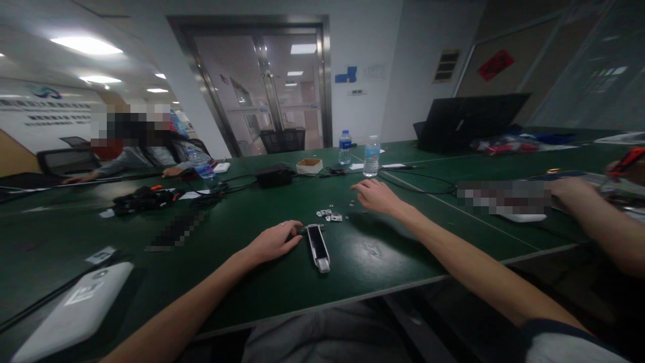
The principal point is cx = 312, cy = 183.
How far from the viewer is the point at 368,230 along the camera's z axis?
0.383 metres

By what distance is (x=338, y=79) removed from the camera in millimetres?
2350

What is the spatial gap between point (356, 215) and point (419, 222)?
0.518 feet

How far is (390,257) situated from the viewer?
1.027 feet

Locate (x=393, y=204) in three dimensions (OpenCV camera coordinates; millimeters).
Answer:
(176, 59, 346)

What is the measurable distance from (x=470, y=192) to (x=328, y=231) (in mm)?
466

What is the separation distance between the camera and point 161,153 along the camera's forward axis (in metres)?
1.184

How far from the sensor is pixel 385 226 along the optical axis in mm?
393

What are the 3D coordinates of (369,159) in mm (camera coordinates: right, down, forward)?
(228, -131, 637)

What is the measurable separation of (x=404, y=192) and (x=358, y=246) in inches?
13.44

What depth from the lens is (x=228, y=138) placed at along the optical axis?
2635 millimetres

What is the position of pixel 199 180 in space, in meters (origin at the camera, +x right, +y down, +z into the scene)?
(-0.637, -0.029, 0.900)

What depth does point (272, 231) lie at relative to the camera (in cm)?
33.8

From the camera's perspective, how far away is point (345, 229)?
1.282 ft

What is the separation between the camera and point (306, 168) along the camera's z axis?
0.752m
